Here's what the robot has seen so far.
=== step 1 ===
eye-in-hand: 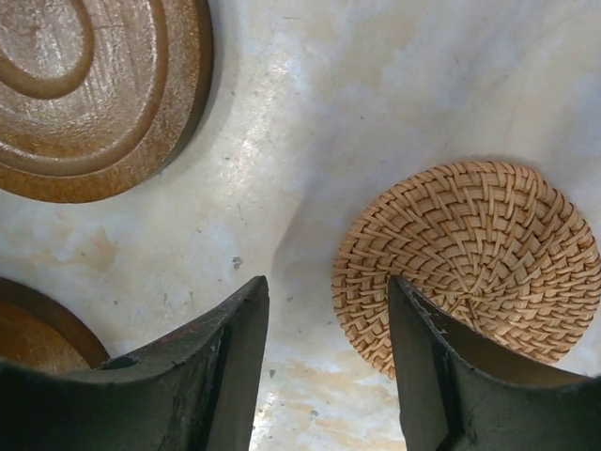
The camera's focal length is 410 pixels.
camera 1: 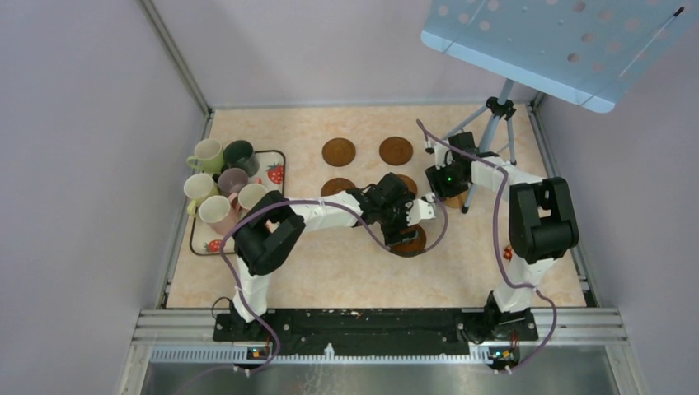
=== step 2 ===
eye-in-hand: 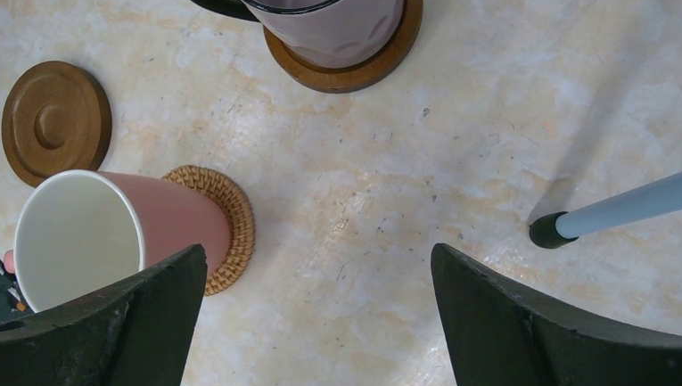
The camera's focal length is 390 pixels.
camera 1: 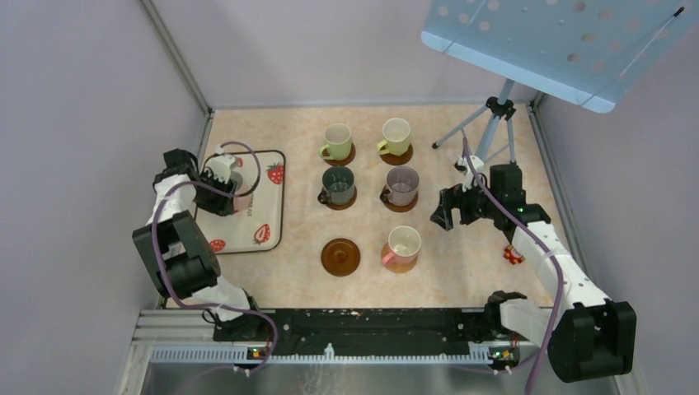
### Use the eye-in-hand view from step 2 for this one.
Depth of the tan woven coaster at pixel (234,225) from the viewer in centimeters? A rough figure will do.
28

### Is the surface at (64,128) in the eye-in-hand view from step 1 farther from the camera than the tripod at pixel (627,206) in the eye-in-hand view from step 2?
Nope

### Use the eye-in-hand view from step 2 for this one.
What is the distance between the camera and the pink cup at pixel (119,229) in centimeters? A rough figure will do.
24

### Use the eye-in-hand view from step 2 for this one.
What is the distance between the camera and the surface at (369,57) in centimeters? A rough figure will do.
25

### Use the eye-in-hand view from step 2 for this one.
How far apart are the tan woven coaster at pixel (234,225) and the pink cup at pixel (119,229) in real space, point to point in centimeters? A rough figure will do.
7

